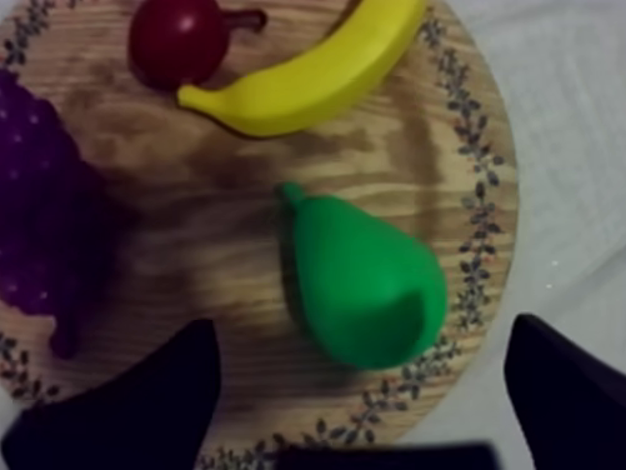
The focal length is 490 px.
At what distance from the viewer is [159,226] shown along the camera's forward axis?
24.0 centimetres

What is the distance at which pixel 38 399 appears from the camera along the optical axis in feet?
0.728

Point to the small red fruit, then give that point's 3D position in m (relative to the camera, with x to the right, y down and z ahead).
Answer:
[179,38], at (-0.061, -0.088, 0.200)

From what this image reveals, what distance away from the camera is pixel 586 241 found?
11.13 inches

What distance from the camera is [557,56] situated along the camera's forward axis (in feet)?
0.916

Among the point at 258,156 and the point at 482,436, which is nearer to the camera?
the point at 258,156

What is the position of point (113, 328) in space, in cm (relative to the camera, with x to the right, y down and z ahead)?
(-10.6, 4.8, 23.6)

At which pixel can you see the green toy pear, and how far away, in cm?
(364, 288), 19.9 cm

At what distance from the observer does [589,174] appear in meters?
0.283

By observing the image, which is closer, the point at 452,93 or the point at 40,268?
the point at 40,268

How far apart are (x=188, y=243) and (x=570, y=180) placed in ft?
0.775

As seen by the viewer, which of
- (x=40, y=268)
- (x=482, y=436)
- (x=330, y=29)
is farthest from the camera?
(x=482, y=436)

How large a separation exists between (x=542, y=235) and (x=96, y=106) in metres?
0.270

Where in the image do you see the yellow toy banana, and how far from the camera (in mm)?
(308, 75), 215 mm

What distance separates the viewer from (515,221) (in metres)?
0.260

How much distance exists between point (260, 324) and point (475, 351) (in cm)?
12.1

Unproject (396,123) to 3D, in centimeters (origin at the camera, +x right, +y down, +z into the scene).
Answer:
(4.5, -6.1, 25.7)

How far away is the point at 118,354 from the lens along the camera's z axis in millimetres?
236

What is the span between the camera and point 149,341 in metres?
0.239

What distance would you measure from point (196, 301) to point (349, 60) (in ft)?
0.463
